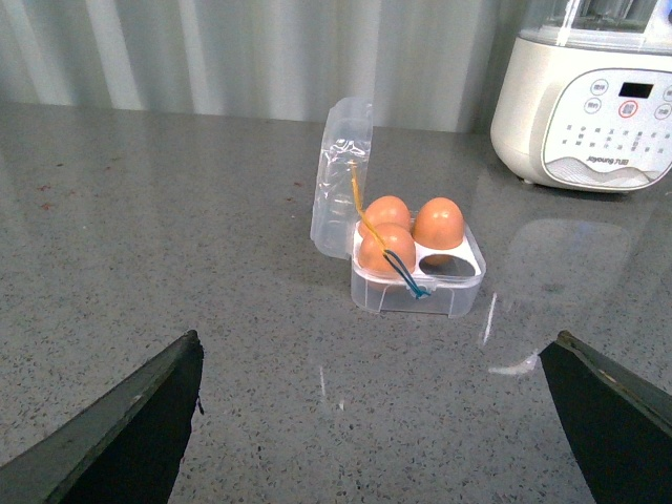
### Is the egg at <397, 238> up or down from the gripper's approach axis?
down

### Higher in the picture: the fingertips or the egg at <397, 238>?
the egg at <397, 238>

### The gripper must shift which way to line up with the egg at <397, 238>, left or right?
right

